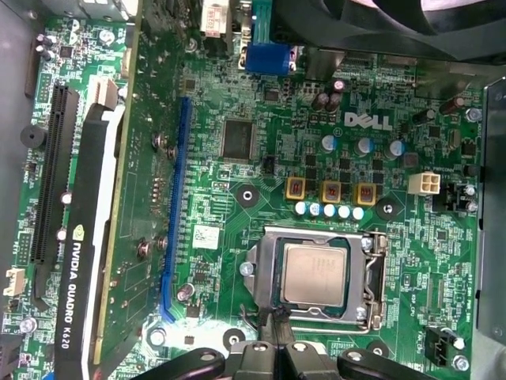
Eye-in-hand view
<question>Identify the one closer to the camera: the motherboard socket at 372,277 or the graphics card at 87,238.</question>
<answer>Should be the graphics card.</answer>
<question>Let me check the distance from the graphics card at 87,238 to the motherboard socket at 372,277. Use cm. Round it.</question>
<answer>~14 centimeters</answer>
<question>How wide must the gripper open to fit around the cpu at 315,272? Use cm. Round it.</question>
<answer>I'd put it at 3 centimeters.</answer>
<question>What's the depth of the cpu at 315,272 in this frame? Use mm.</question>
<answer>Its depth is about 159 millimeters.</answer>
